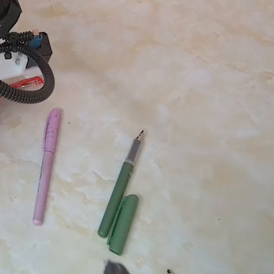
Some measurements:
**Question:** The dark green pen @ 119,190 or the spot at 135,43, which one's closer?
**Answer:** dark green pen @ 119,190

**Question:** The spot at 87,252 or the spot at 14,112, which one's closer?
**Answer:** spot at 87,252

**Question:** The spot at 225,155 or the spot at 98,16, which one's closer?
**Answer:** spot at 225,155

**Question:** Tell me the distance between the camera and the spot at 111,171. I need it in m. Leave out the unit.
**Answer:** 0.396

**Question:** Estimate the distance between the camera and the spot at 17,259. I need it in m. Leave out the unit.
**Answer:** 0.348

